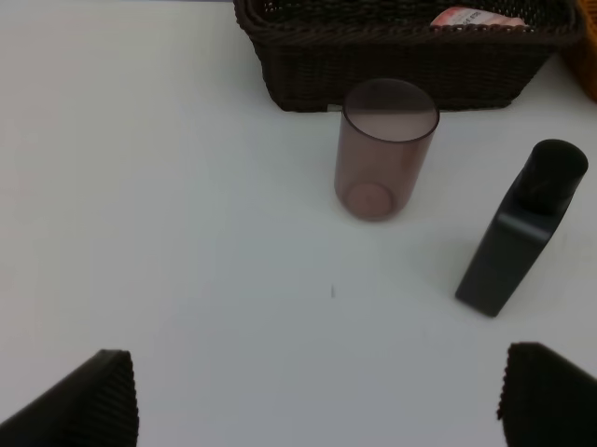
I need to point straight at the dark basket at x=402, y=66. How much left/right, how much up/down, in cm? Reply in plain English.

The move is 8.2 centimeters right and 1.2 centimeters up.

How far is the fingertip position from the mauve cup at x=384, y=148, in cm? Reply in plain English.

About 27.7 centimeters straight-line.

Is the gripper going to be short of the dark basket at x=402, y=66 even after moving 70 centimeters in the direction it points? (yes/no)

No.

